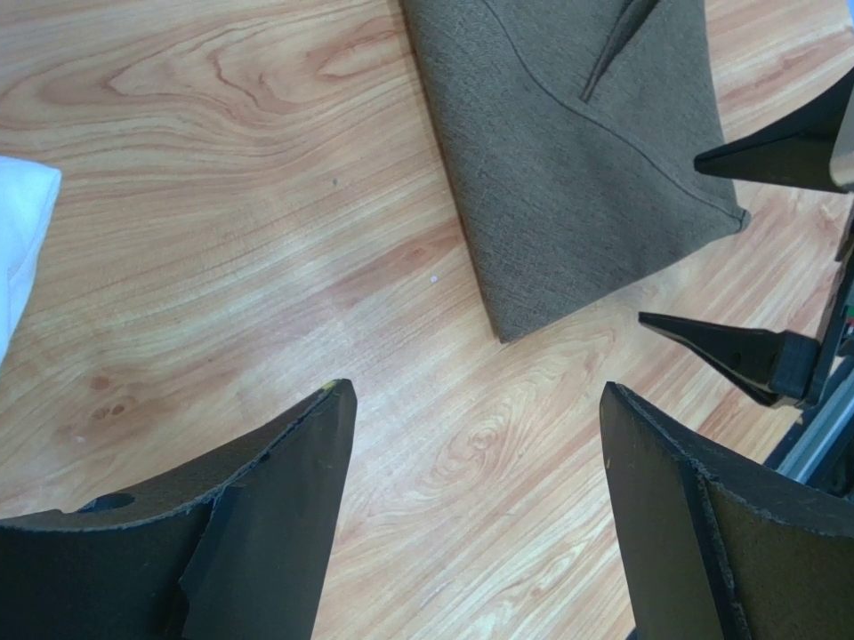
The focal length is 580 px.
the depth at the brown cloth located at (567, 81)?
1) 33.8 centimetres 2) 53.4 centimetres 3) 21.4 centimetres
1
Need to know: does aligning with the brown cloth located at (567, 81) require a leftward move of the jaws?
1) Yes 2) No
2
